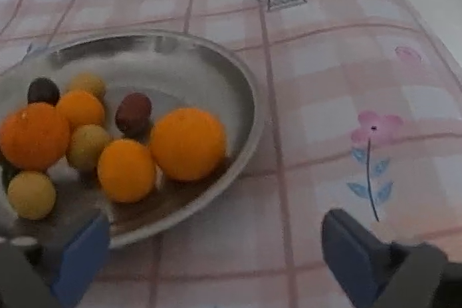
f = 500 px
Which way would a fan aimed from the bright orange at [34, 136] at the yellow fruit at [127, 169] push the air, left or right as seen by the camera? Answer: right
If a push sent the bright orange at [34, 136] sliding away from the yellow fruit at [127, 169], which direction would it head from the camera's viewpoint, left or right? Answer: left
